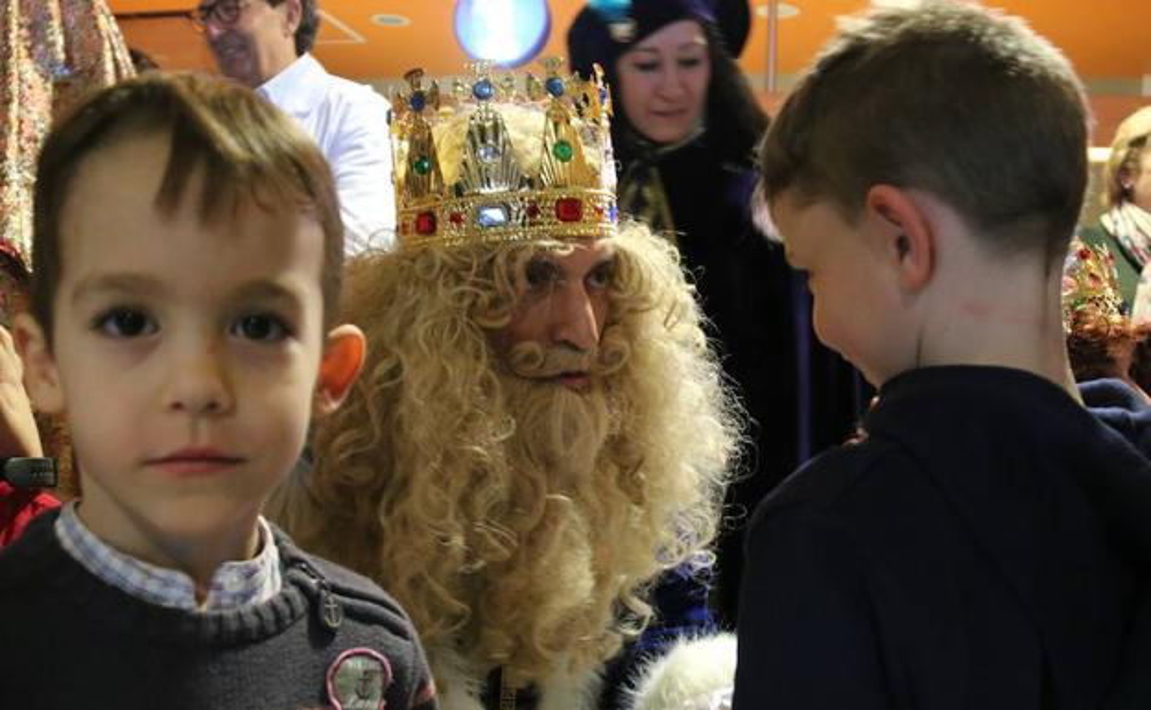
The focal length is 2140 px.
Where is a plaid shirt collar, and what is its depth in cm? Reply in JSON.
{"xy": [174, 581], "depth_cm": 117.4}
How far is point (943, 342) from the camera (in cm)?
125.3
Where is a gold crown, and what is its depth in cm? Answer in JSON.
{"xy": [504, 157], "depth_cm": 173.8}
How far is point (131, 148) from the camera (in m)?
1.158
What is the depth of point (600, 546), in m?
1.748
